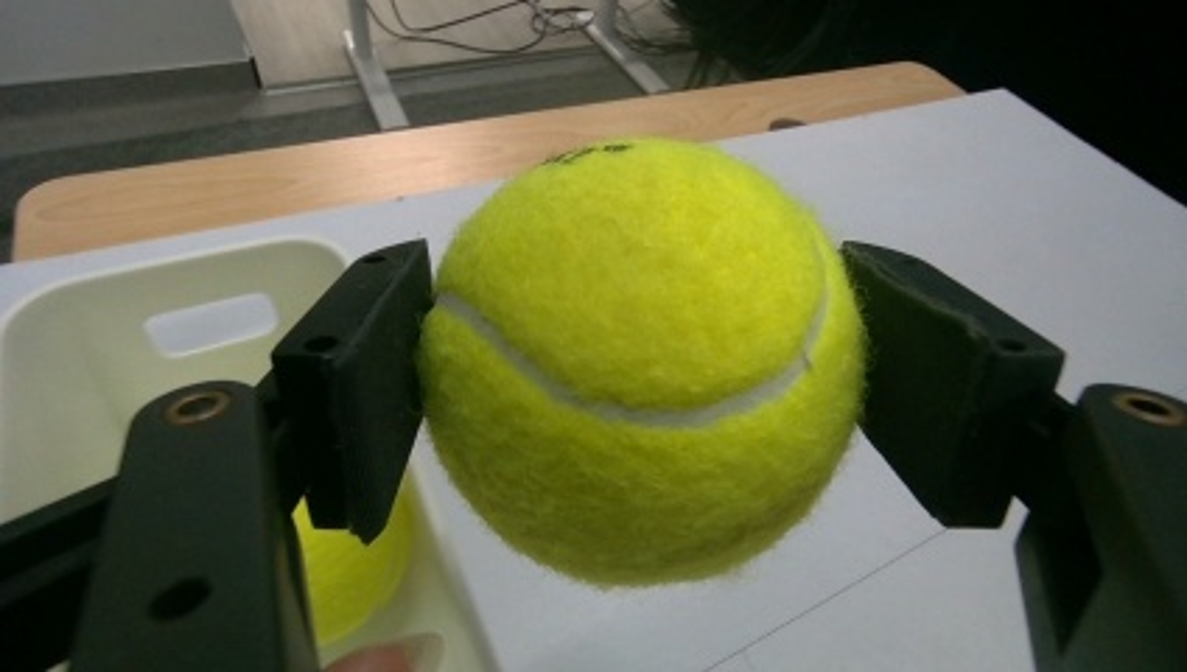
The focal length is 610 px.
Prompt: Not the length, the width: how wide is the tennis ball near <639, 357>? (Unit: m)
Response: 0.054m

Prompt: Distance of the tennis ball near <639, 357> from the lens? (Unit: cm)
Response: 6.2cm

